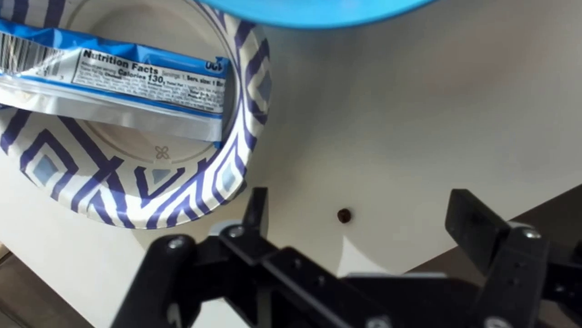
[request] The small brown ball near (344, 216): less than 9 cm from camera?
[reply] Nope.
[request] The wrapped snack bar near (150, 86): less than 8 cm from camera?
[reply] Nope.
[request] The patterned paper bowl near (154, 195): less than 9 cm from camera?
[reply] Nope.
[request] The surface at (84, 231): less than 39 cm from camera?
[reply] Yep.
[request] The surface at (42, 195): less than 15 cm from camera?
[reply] Nope.
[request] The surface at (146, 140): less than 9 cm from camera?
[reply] Nope.
